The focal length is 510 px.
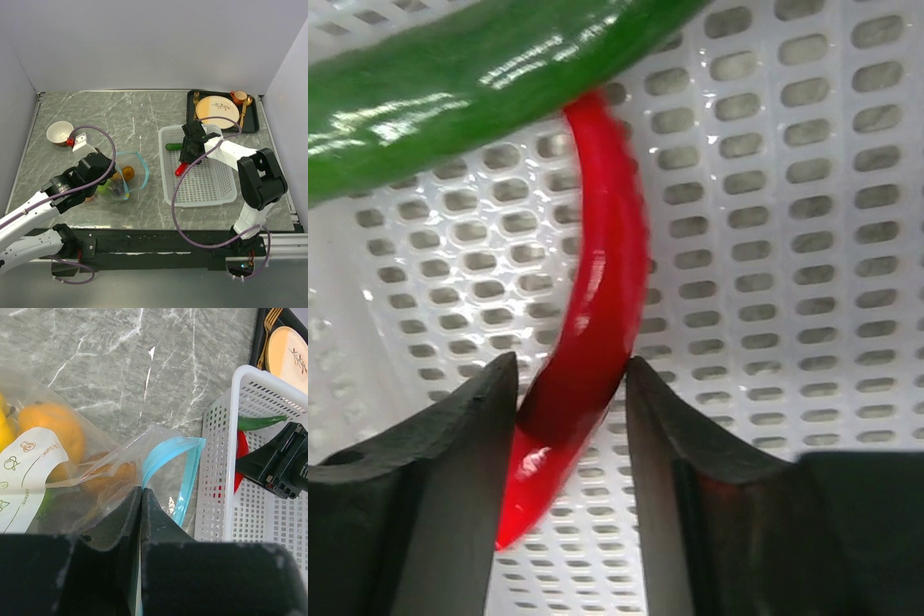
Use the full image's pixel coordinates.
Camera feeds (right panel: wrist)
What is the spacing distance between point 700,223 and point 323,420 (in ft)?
0.424

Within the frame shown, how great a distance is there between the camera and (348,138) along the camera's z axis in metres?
0.107

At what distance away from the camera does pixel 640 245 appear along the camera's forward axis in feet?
0.430

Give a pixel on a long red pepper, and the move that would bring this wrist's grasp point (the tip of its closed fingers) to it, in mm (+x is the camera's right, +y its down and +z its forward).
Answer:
(597, 295), offset (9, -21, -18)

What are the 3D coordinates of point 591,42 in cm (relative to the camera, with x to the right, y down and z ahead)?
(-0.5, -5.4, 10.3)

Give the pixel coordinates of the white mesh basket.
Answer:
(809,257)

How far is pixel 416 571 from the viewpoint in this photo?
0.065 metres

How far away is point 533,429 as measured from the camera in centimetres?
14.0

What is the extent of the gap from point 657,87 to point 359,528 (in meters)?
0.116

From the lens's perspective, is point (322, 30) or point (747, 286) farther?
point (747, 286)

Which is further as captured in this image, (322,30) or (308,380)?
(308,380)

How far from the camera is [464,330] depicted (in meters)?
0.165

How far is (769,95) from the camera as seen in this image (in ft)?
0.409

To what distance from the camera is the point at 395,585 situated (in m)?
0.062

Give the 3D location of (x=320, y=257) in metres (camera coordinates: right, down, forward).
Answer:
(-0.092, -0.016, 0.151)

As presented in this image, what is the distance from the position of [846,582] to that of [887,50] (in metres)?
0.126

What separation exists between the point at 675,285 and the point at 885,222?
0.057 metres

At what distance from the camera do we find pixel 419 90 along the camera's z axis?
0.107 m

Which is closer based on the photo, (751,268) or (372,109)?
(372,109)

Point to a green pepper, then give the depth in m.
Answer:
[423,96], 0.107 m
